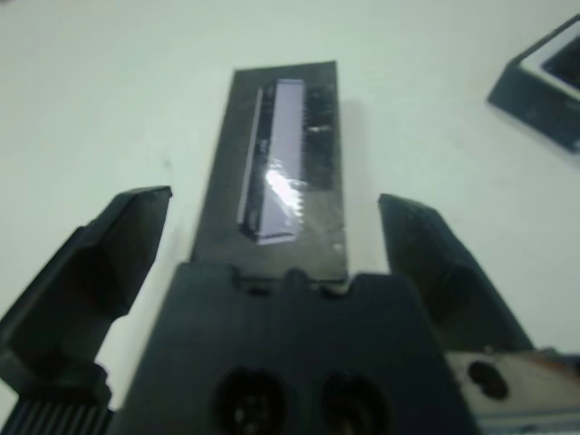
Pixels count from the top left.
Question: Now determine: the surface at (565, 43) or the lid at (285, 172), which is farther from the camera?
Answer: The surface at (565, 43)

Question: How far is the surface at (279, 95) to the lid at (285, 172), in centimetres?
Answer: 5 centimetres

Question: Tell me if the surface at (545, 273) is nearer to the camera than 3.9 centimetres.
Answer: No

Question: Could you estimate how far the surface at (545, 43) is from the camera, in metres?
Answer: 0.13 metres

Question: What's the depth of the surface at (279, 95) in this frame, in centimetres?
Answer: 13 centimetres

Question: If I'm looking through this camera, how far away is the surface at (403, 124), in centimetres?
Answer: 14 centimetres

